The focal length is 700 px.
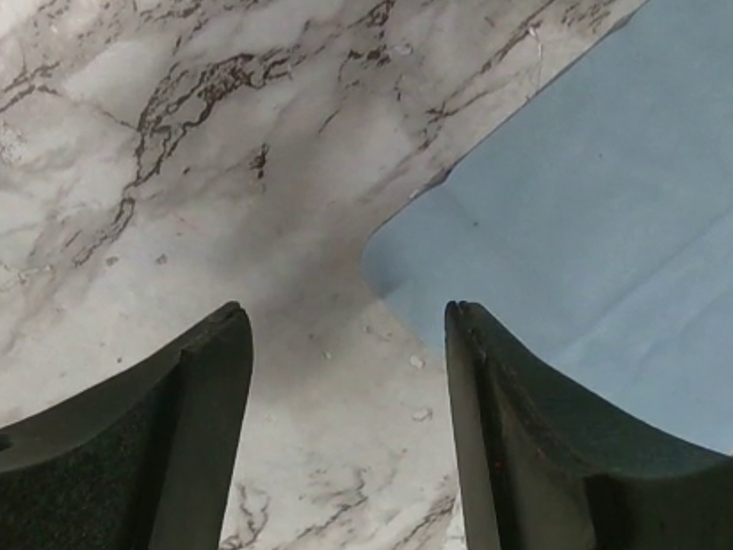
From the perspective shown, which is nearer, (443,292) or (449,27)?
(449,27)

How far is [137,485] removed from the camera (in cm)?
8.1

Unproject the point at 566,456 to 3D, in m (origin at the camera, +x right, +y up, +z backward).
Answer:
(0.020, -0.018, -0.069)

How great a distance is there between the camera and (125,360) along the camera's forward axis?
0.567 ft

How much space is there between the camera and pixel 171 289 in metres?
0.166

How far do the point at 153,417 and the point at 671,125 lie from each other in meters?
0.138

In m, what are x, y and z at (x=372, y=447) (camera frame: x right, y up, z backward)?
(0.002, -0.047, -0.196)

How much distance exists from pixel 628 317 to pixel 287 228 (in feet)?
0.318

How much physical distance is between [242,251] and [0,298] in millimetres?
56

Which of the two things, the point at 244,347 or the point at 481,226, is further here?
the point at 481,226

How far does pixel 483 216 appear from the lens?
0.170 metres

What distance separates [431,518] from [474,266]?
0.083 meters

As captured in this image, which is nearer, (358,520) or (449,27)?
(449,27)

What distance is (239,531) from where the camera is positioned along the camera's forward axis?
0.664 ft

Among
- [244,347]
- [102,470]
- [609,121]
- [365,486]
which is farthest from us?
[365,486]

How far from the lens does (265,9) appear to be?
0.141 m

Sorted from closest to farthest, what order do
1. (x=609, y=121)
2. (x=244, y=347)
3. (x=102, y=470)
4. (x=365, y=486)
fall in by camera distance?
(x=102, y=470), (x=244, y=347), (x=609, y=121), (x=365, y=486)

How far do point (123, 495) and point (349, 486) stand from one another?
132mm

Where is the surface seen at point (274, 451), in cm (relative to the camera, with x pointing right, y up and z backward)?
(-2.5, -4.7, -19.2)

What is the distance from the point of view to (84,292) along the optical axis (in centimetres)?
16.3

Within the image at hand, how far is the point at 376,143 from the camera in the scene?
158 millimetres

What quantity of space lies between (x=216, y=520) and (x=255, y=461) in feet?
0.241

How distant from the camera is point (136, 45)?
141mm
